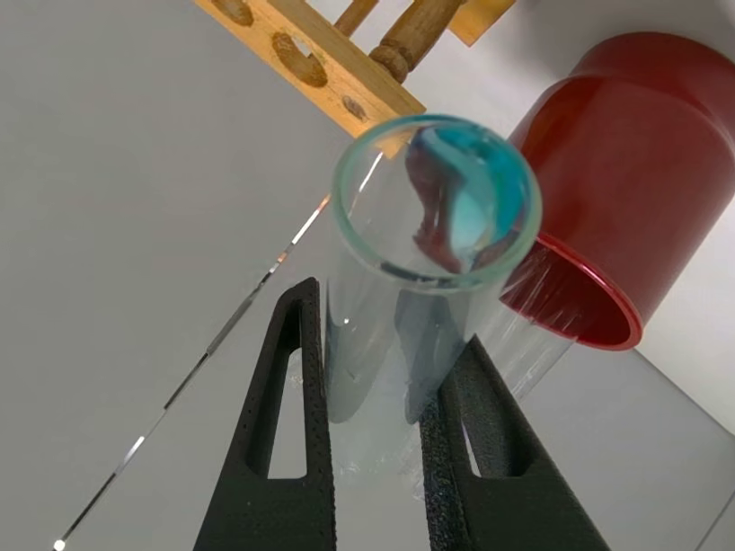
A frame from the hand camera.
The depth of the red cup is 18.3 cm.
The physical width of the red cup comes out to 7.4 cm.
